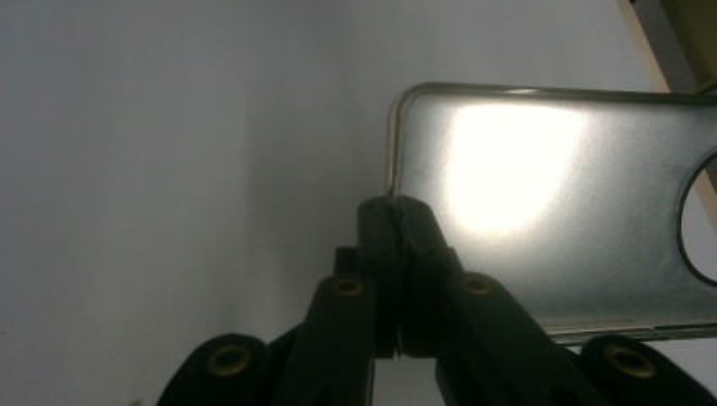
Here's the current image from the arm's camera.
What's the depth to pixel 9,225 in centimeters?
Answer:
12.8cm.
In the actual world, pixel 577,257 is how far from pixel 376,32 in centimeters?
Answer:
18.7cm.
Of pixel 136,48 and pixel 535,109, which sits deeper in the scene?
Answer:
Pixel 136,48.
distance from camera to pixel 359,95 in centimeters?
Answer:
21.2cm.
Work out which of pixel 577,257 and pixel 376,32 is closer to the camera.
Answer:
Pixel 577,257.
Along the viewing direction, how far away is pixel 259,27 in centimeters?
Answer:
19.9cm.
